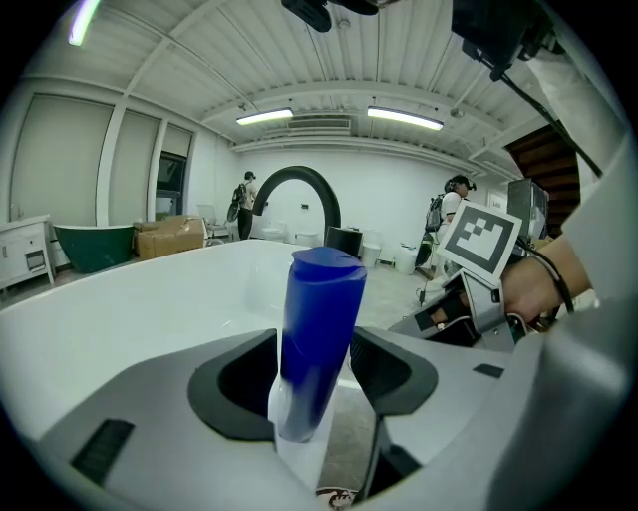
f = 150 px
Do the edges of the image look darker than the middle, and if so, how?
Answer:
Yes, the corners are black.
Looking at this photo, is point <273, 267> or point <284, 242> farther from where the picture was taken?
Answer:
Point <284, 242>
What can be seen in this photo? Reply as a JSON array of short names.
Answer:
["blue bottle", "gripper jaws", "white bathtub", "black curved faucet", "dark green tub", "cardboard box", "white cabinet", "people with backpacks", "black-and-white square marker", "ceiling lights"]
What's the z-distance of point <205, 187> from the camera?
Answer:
285 cm
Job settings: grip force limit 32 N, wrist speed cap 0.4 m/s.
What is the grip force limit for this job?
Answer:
The grip force limit is 32 N.
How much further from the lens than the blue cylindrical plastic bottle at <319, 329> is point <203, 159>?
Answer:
250 cm
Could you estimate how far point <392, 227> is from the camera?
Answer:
298 cm
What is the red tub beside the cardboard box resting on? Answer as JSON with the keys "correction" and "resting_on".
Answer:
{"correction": "The tub beside the cardboard box is dark green, not red.", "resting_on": "the floor"}
